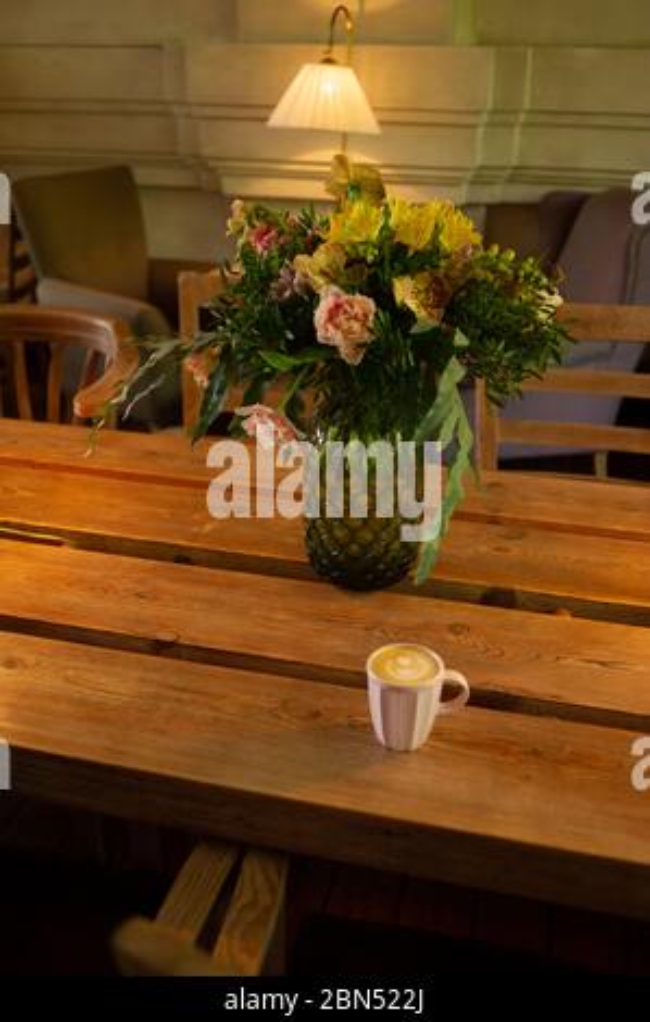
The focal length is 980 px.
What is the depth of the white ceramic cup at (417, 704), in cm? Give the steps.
Endpoints: (410, 643), (410, 752)
Actual span ≈ 9.2 cm
Span in pixels = 752 − 643 = 109 px
Depth = focal length × actual span ÷ span in pixels = 980 × 9.2 ÷ 109 = 82.7 cm
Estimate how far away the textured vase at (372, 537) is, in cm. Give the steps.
Endpoints: (320, 485), (415, 563)
Actual span ≈ 13.4 cm
Span in pixels = √((415 − 320)² + (563 − 485)²) = 123 px
Depth = focal length × actual span ÷ span in pixels = 980 × 13.4 ÷ 123 = 106.8 cm
